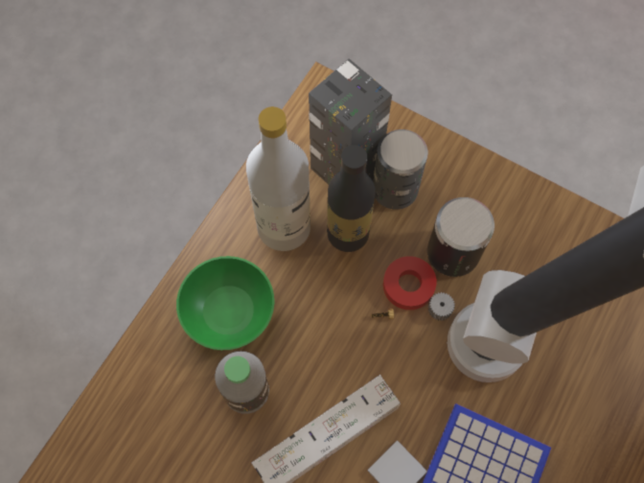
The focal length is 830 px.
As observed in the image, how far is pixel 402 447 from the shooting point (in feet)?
3.456

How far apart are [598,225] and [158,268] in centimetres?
126.9

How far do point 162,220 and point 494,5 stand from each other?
116.1 cm

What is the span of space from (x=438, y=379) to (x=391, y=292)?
0.130 meters

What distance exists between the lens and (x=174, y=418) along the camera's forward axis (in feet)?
3.529

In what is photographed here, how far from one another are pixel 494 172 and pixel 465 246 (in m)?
0.205

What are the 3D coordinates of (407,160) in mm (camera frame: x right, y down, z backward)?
(111, -105, -1077)

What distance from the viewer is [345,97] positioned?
101.3 centimetres

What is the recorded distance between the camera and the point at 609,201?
2216 mm

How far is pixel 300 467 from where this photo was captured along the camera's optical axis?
1017mm

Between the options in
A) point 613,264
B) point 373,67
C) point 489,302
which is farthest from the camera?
point 373,67

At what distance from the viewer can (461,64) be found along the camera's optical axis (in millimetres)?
2374

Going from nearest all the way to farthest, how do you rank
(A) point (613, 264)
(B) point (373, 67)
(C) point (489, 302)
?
1. (A) point (613, 264)
2. (C) point (489, 302)
3. (B) point (373, 67)

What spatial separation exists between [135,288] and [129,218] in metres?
0.200

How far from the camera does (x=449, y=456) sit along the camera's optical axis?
41.12 inches

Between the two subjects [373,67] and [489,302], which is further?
[373,67]

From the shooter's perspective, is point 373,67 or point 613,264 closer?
point 613,264

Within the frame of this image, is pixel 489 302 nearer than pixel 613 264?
No

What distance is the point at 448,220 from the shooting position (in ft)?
3.474

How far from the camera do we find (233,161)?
88.96 inches

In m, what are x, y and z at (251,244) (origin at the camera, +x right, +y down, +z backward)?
(-0.099, 0.005, -1.165)

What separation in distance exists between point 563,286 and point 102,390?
2.020 ft

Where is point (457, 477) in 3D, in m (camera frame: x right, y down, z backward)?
(0.169, 0.294, -1.032)
